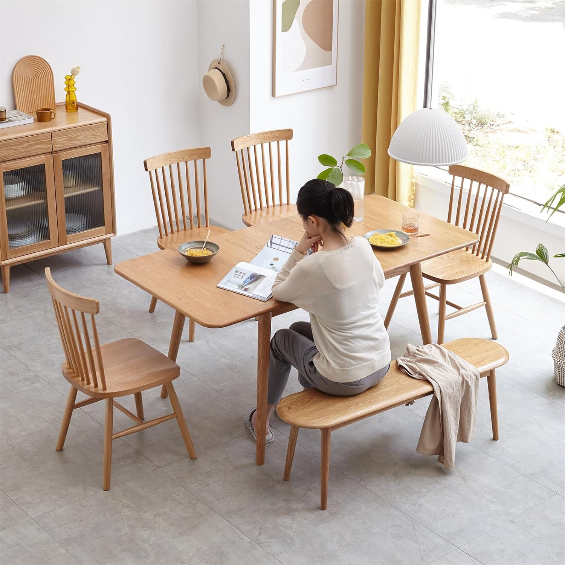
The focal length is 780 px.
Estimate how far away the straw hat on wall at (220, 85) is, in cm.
509.8
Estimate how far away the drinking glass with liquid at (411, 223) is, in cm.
373.2
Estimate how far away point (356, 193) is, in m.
3.79
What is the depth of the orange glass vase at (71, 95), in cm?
475.4
